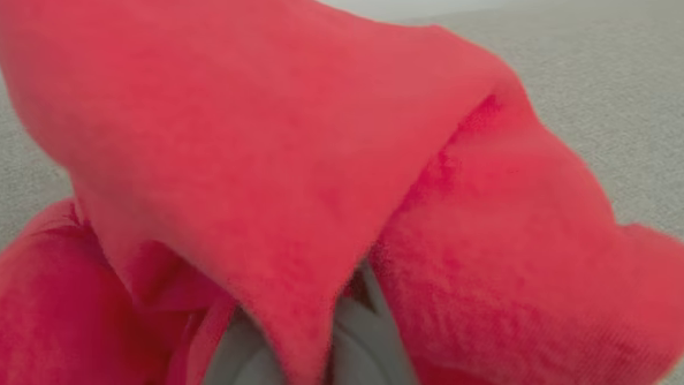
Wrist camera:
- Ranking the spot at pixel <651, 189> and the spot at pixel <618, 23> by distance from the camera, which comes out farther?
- the spot at pixel <618, 23>
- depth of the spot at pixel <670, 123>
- 376 millimeters
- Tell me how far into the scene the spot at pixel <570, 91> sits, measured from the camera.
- 380 millimeters
